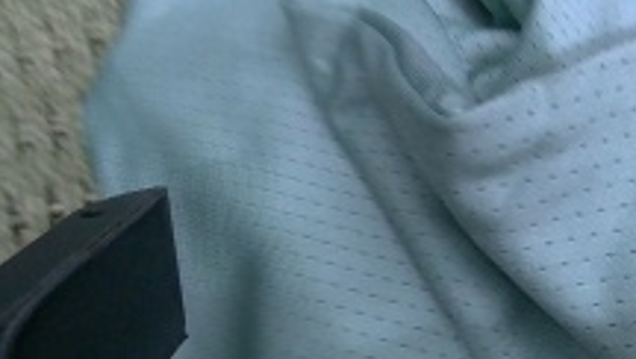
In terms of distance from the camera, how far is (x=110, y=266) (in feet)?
0.262

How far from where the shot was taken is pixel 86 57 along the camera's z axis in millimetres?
191

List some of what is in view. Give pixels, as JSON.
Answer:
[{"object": "crumpled pale-green mesh cloth", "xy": [451, 236]}]

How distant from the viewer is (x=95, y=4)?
0.639 feet

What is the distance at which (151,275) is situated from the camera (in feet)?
0.295

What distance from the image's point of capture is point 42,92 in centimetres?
19.0

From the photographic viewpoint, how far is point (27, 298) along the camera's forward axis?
0.220ft

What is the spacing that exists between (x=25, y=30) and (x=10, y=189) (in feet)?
0.152

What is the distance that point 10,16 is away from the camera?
0.196m

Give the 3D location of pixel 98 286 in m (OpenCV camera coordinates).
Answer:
(-0.025, 0.012, 0.078)

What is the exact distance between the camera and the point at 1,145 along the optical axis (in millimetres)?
188

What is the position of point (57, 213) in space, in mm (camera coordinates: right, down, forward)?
(-68, 9, 182)
